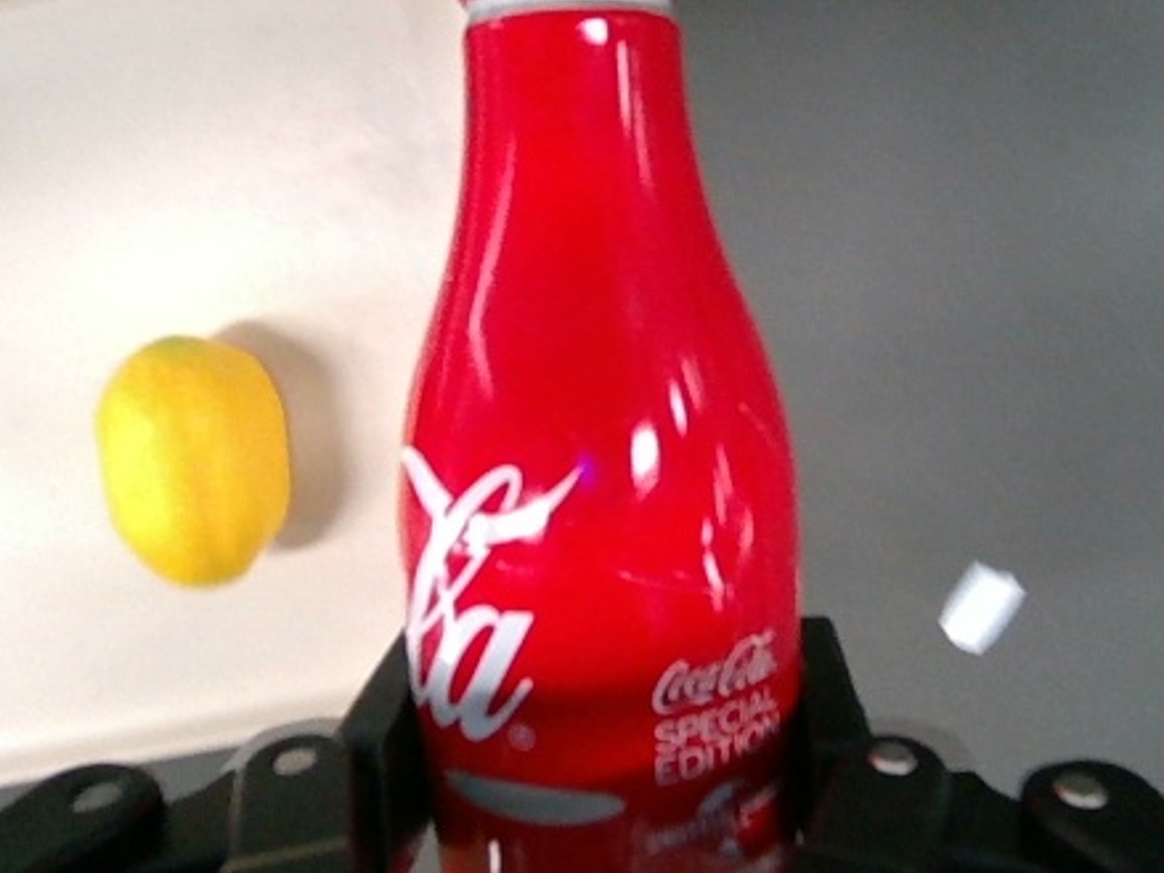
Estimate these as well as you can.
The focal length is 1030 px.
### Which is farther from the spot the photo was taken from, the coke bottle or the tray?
Of the coke bottle and the tray, the one with the larger depth is the tray.

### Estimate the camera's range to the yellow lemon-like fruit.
The camera is separated from the yellow lemon-like fruit by 299 mm.

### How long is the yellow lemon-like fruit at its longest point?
The maximum extent of the yellow lemon-like fruit is roughly 77 mm.

